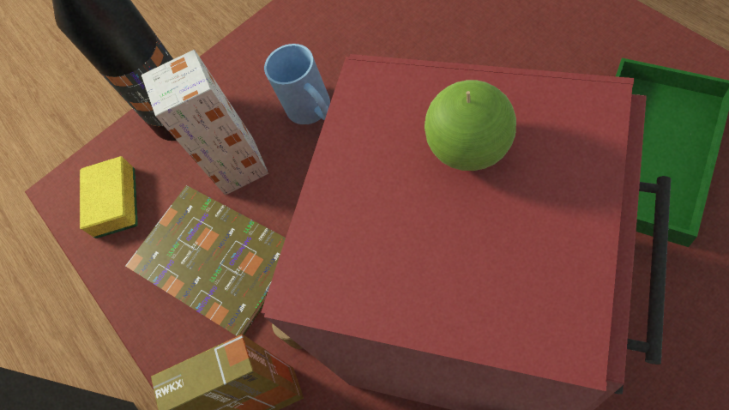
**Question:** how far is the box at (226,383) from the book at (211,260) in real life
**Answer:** 26.4 centimetres

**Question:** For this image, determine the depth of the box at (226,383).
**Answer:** 54.5 centimetres

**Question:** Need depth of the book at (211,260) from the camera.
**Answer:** 78.1 centimetres

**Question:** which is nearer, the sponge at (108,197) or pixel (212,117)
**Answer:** pixel (212,117)

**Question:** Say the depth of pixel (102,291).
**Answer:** 80.6 centimetres

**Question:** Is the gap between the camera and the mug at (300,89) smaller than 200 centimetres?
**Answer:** yes

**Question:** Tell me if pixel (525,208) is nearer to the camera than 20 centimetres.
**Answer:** no

